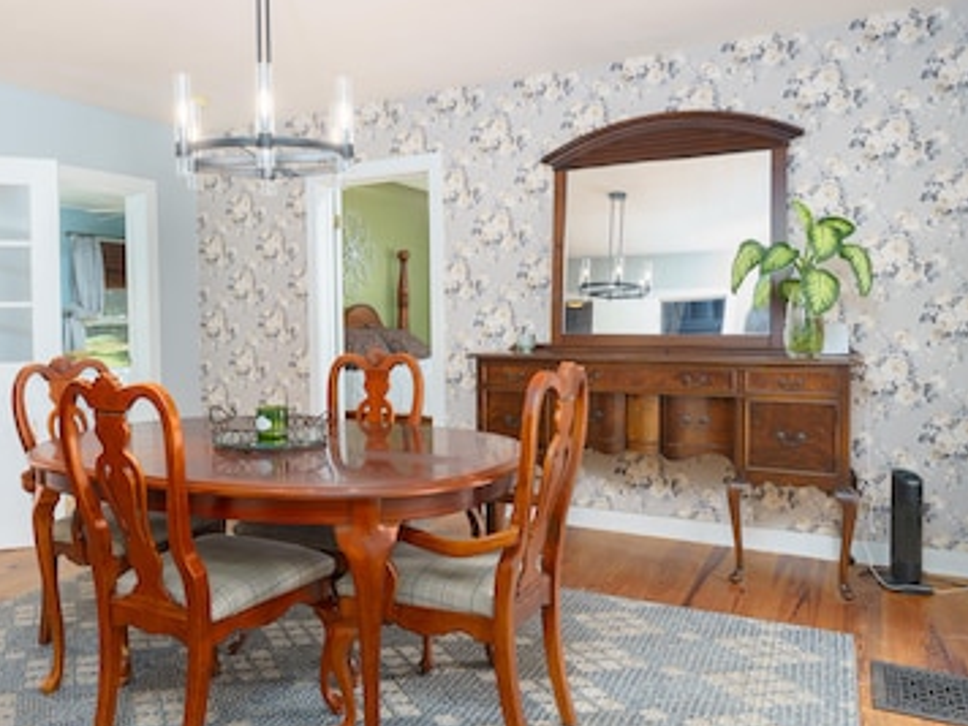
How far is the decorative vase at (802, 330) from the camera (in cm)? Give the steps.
Edge pixels: (798, 303), (798, 358)
Real span ≈ 21.5 cm
Span in pixels = 358 - 303 = 55 px
Focal length ≈ 800 px
Depth = focal length × real span / span in pixels = 800 × 21.5 / 55 = 312.7 cm
